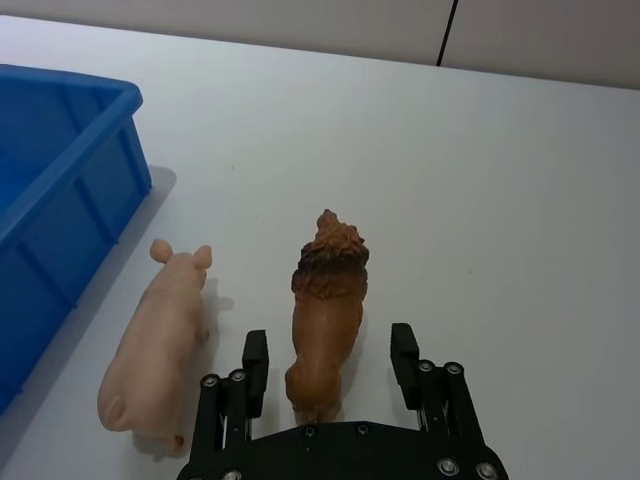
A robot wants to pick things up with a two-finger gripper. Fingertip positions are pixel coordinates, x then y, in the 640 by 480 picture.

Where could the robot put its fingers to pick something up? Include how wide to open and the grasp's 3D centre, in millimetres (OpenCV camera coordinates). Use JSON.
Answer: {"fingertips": [[80, 400], [245, 298]], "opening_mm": 85, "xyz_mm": [-71, 50, 188]}

